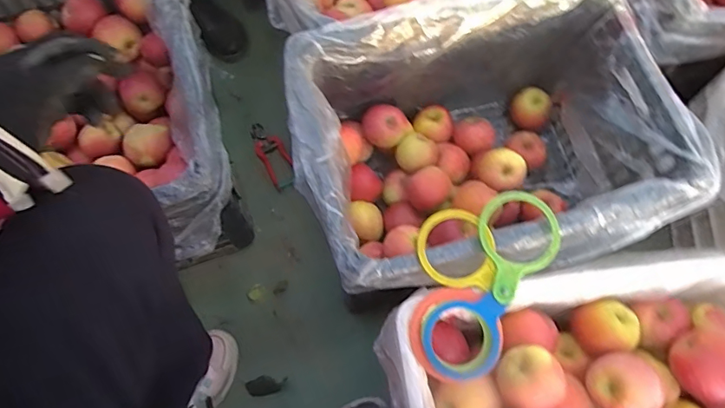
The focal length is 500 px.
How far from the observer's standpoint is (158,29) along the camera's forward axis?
0.72m

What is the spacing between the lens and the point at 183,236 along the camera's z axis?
26.25 inches

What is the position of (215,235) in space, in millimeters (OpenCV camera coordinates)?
(-202, 43, 683)

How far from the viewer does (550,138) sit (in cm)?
94.3

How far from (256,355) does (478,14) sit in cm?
62.6

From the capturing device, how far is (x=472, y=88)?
88.4cm

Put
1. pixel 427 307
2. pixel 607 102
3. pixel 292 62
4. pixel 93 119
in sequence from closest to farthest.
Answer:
pixel 93 119, pixel 427 307, pixel 292 62, pixel 607 102

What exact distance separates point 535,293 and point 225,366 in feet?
1.59

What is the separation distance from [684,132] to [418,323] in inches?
17.04

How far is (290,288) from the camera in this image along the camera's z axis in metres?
0.86

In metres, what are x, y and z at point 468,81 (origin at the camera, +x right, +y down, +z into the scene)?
(0.183, -0.211, 0.856)

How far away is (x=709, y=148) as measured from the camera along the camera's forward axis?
2.122ft

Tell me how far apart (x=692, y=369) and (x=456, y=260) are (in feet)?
1.00

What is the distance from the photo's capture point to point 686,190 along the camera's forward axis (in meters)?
0.62

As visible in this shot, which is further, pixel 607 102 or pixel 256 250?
pixel 256 250

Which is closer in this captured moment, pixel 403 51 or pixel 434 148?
pixel 403 51

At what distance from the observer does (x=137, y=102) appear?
0.78m

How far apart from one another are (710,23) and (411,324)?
0.62 m

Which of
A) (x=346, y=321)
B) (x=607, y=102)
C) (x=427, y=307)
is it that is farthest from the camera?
(x=346, y=321)

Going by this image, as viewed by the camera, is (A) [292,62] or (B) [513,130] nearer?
(A) [292,62]

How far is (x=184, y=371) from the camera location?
63.9cm

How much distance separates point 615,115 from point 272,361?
645 millimetres

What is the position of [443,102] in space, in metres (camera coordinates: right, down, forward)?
(0.149, -0.185, 0.913)
